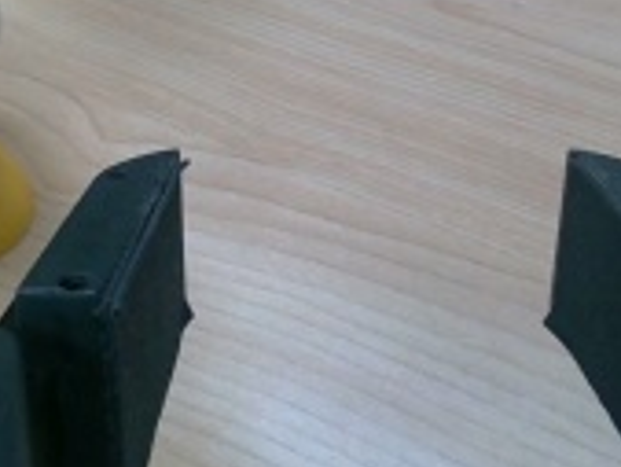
Query: Would you say the point at <343, 115> lies more than 15 centimetres from where the camera is?
A. Yes
B. No
Result: A
Query: Does the point at <299, 362> fall at a range of less than 30 centimetres from the camera?
A. No
B. Yes
Result: B
Query: The point at <181, 376> or the point at <527, 64>, farther from camera?
A. the point at <527, 64>
B. the point at <181, 376>
Result: A
